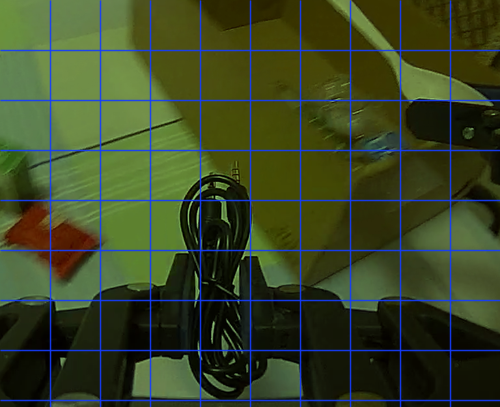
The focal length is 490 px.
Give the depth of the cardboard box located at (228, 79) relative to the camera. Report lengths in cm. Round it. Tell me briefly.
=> Estimated at 34 centimetres.
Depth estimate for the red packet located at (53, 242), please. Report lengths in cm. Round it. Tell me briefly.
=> Approximately 33 centimetres.
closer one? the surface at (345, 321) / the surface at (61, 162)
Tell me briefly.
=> The surface at (345, 321) is the nearer one.
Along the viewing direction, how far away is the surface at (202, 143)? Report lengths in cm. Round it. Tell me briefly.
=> Roughly 43 centimetres.
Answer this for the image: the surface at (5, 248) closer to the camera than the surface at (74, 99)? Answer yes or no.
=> yes
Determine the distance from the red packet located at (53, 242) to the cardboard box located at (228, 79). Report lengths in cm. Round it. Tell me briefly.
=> The distance is about 17 centimetres.
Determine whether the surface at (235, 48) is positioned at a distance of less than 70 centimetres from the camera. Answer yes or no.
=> yes
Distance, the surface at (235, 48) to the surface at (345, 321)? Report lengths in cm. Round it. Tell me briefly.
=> About 26 centimetres apart.
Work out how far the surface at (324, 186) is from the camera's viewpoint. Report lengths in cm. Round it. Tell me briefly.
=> Its depth is about 29 centimetres.
